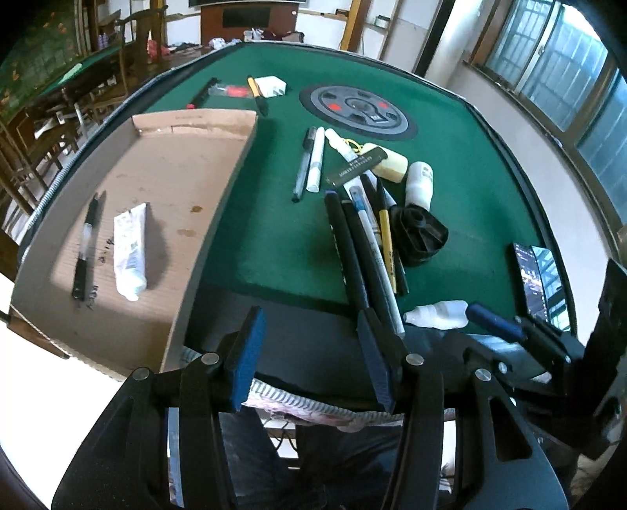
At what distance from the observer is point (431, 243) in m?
0.219

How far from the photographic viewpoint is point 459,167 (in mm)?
348

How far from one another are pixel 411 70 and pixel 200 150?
248.1cm

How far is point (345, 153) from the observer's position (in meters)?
0.278

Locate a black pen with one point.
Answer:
[84,251]

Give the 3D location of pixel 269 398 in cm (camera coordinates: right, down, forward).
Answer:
(-2.9, 9.9, 14.8)

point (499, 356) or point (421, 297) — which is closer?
point (499, 356)

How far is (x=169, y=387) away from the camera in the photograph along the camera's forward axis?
0.064m

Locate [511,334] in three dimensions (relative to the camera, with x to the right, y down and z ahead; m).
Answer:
(0.153, 0.059, 0.130)

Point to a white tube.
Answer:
(129, 251)

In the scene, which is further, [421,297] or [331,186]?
[331,186]

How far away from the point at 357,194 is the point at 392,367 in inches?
7.78

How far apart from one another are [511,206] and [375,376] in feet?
1.500

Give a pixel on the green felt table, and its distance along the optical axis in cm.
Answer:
[274, 243], 21.4 cm

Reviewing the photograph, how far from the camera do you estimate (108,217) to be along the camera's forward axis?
18.4 centimetres

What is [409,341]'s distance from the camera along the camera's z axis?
0.576ft

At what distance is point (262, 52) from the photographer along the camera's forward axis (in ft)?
1.694

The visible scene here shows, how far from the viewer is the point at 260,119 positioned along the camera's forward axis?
1.023ft

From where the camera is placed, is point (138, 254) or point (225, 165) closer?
point (138, 254)

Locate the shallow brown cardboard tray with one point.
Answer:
(235, 157)

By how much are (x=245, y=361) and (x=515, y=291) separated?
0.342 m
